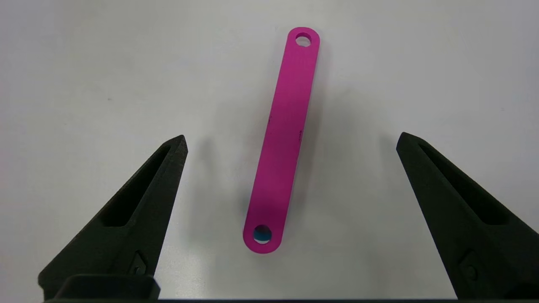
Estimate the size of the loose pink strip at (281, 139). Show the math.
Real size ≈ 13.1 cm
Edges: (259, 253), (304, 27)
Apparent size = √((304 − 259)² + (253 − 27)²) = 230 px
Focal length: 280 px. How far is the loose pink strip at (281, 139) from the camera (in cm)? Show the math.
Depth = focal length × real size ÷ apparent size = 280 × 13.1 ÷ 230 = 15.9 cm
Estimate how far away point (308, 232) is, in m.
0.150
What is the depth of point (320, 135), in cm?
16.5
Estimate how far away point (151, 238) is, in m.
0.089
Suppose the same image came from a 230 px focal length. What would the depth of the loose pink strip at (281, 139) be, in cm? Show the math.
Depth = focal length × real size ÷ apparent size = 230 × 13.1 ÷ 230 = 13.1 cm
